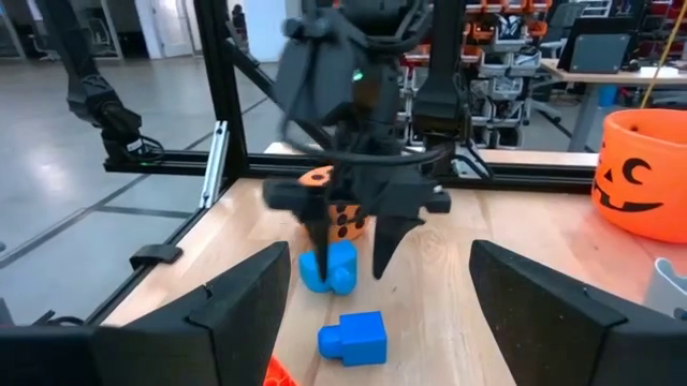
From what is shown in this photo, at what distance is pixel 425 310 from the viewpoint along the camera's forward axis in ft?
1.13

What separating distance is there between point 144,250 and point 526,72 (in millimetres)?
2002

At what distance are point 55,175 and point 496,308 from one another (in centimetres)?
342.3

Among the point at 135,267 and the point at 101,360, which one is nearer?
the point at 101,360

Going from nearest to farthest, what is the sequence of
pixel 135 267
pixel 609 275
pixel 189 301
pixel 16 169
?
pixel 189 301 < pixel 609 275 < pixel 135 267 < pixel 16 169

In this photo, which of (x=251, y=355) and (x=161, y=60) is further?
(x=161, y=60)

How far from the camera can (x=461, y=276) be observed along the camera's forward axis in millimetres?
387

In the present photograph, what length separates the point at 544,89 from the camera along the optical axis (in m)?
3.33

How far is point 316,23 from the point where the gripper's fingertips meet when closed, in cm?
18.5

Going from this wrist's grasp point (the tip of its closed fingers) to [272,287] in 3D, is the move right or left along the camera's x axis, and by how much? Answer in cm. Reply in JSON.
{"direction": "left", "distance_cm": 2.9}

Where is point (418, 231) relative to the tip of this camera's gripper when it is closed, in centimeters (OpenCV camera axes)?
(8.7, 3.0, 35.5)

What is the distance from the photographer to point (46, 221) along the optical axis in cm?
207.4

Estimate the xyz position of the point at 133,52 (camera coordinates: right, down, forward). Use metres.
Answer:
(-3.307, -2.244, 5.414)

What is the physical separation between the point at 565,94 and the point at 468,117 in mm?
3758

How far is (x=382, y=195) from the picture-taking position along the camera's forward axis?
278 millimetres

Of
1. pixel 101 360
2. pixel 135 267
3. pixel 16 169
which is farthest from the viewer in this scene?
pixel 16 169

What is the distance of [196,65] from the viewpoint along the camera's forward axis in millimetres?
5291

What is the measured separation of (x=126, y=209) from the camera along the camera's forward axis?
7.156ft

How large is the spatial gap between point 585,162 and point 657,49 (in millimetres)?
2071

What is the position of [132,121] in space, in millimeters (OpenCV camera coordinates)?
(-390, -135, 636)

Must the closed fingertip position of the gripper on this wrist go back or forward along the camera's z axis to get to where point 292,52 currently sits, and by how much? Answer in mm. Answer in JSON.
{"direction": "forward", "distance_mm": 134}

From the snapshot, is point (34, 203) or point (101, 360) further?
point (34, 203)

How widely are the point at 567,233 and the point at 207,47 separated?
568 millimetres

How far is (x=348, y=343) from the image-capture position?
0.28 meters

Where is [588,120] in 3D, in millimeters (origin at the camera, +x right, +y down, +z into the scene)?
(1520, -463, 2150)

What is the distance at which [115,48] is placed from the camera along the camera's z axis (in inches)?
207.83

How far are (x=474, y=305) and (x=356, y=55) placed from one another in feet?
0.87
